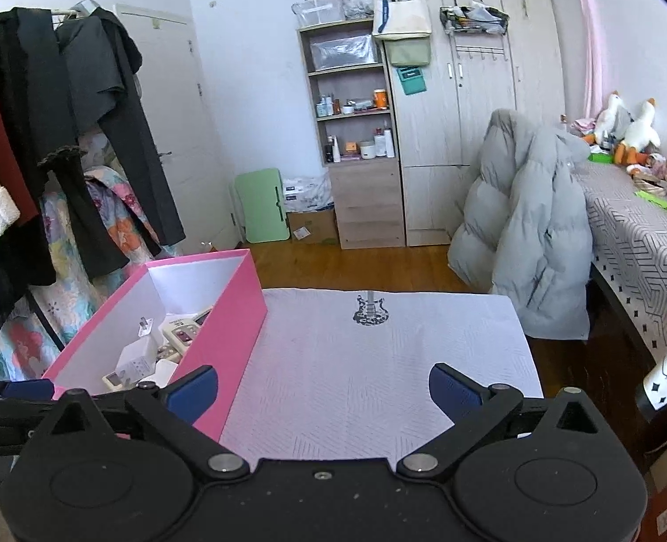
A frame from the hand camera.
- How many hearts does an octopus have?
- Three hearts
- Distance, the box located at x=225, y=341 to the cloth located at x=371, y=363?
- Approx. 177 millimeters
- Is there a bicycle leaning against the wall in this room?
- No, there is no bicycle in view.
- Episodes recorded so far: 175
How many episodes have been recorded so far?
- So far, 175 episodes have been recorded.
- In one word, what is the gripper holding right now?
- Nothing
- Given 1000 millimeters, is point x=554, y=282 nearer the camera than that? Reply YES or NO.
- YES
- What's the camera's distance to point x=479, y=213?
- Approx. 972 millimeters
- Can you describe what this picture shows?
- A black gripper with blue pads faces a white cloth-covered surface with a pink box of small items, in a bedroom with hanging clothes, shelves, a puffy grey coat and a bed.
- From this vantage point, how far off is the cloth located at x=371, y=363?
- Approx. 389 millimeters
